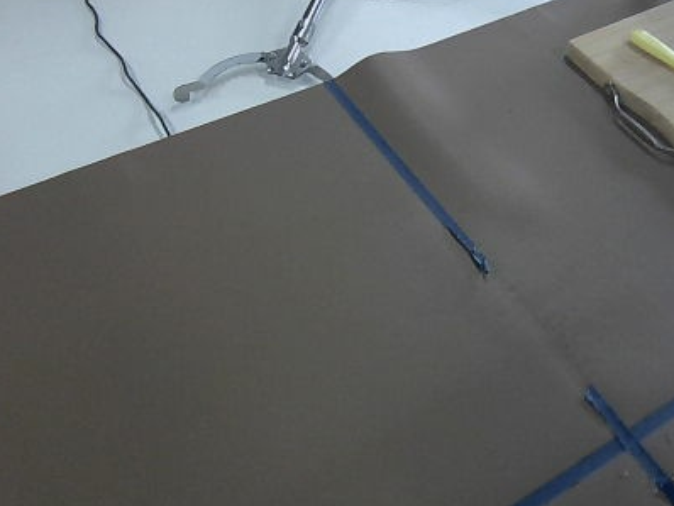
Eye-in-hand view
closer to camera: the spot at pixel 612,5 or the spot at pixel 414,452?
A. the spot at pixel 612,5
B. the spot at pixel 414,452
Answer: B.
is the spot at pixel 468,24 behind the spot at pixel 519,359 depth-wise
A. Yes
B. No
Answer: A.
Does the spot at pixel 664,412 fall at a range of less than 8.5 inches from the camera?
A. Yes
B. No
Answer: B.
Is the spot at pixel 215,58 less than 60 inches away from where the picture was taken?
A. No
B. Yes
Answer: B.
What distance is the spot at pixel 422,192 from the camera at?
A. 24.4 inches
B. 12.0 inches
Answer: A.
how far is it the spot at pixel 612,5 to the spot at pixel 468,24
A. 15.2 inches
B. 28.1 inches
C. 8.2 inches
Answer: C.
What's the 3D distance the spot at pixel 422,192 to the spot at pixel 414,452?
A. 4.1 inches
B. 8.6 inches
Answer: B.
